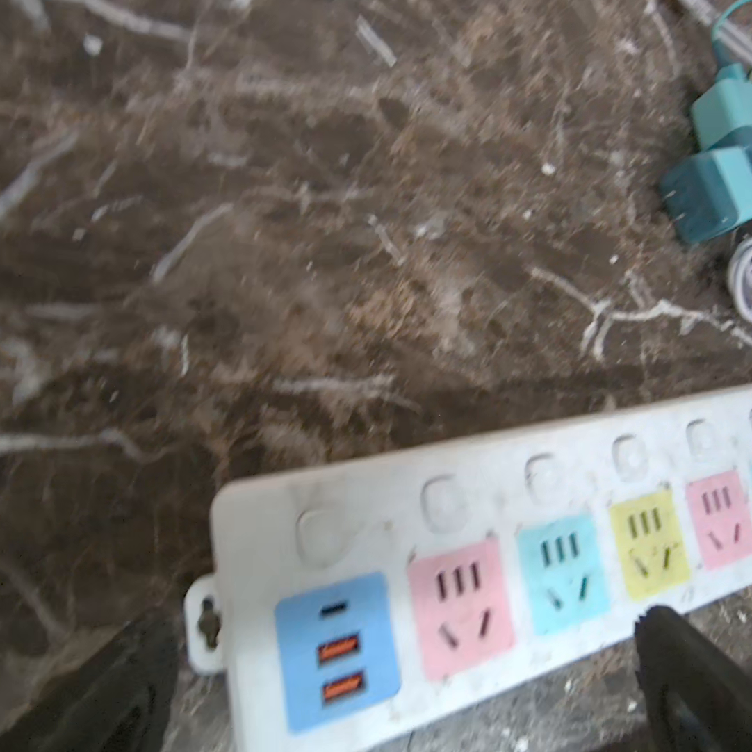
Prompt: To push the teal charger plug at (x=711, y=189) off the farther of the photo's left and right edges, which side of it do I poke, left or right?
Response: right

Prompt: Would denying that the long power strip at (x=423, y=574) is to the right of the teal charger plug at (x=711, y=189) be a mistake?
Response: no

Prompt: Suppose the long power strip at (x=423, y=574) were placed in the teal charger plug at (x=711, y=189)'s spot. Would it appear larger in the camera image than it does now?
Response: no

